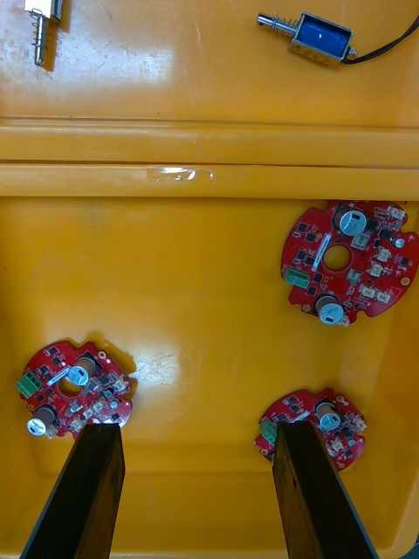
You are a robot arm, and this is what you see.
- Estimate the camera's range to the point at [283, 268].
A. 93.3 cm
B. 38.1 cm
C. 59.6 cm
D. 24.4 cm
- D.
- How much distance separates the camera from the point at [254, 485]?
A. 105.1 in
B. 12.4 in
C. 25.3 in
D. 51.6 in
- B.
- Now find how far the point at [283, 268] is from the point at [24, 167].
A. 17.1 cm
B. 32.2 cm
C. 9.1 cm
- A.
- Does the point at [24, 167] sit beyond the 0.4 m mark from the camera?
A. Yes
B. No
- B.
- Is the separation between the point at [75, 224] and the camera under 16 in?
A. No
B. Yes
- B.
